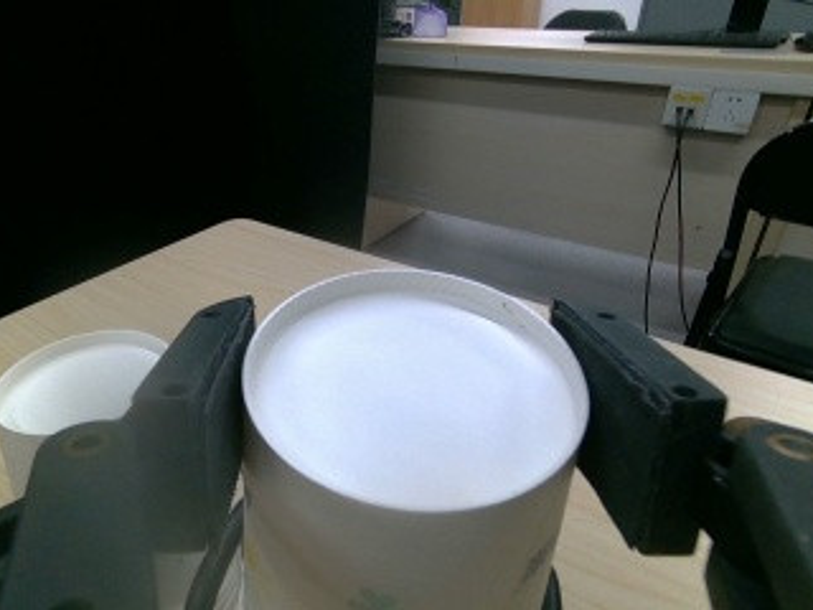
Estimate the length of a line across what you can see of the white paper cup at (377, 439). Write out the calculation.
Physical span ≈ 4.6 cm
Endpoints: (247, 439), (580, 439)
Span in the image = 580 − 247 = 333 px
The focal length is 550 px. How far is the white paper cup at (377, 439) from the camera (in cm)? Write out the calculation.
Distance = focal length × physical span ÷ span in the image = 550 × 4.6 ÷ 333 = 7.6 cm
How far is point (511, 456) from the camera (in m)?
0.075
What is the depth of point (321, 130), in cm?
137.7
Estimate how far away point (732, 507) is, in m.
0.065
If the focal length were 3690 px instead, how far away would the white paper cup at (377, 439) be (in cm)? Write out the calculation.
Distance = focal length × physical span ÷ span in the image = 3690 × 4.6 ÷ 333 = 51.0 cm
